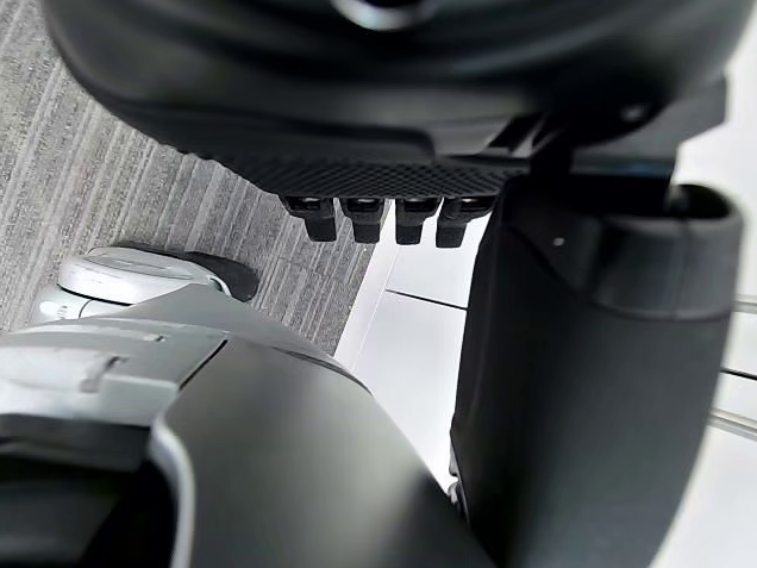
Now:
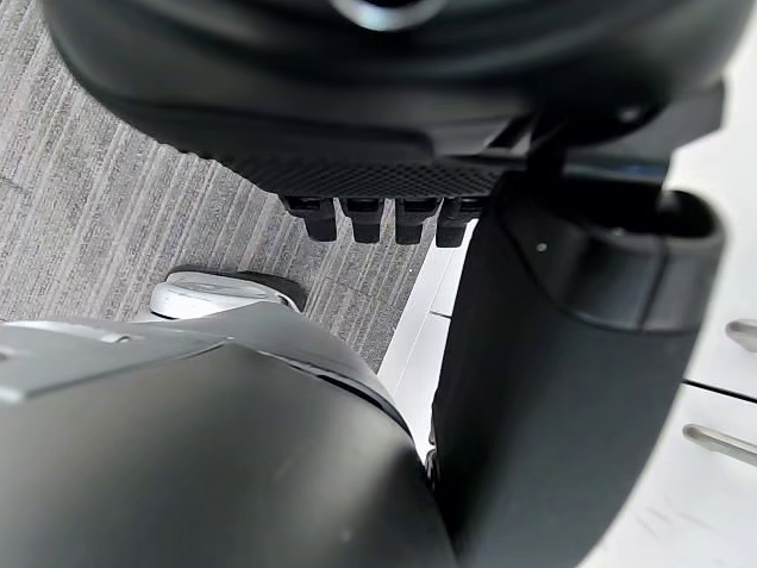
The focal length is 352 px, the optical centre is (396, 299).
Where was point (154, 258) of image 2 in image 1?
[90, 239]
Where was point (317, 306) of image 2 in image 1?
[271, 287]
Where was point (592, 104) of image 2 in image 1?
on the gripper
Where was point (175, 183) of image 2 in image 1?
[110, 159]
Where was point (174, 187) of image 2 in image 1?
[109, 162]
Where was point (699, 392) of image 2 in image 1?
hidden
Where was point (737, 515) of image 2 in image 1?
hidden
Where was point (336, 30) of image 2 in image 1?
on the gripper
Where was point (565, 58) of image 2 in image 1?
on the gripper
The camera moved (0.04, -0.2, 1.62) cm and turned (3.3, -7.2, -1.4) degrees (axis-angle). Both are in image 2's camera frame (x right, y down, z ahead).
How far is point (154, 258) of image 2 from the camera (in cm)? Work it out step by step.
Same point in image 1: (90, 239)
Lens distortion: small
With the camera's turn undone = (90, 239) rotated by (-3.3, 7.2, 1.4) degrees = (163, 258)
Disparity in x = 163 - 154 = 9 px, too small to triangulate
Depth: about 48.1 cm
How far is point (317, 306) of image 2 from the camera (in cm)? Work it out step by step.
Same point in image 1: (271, 287)
Lens distortion: small
With the camera's turn undone = (271, 287) rotated by (-3.3, 7.2, 1.4) degrees = (319, 305)
Disparity in x = 319 - 317 = 2 px, too small to triangulate
Depth: about 56.1 cm
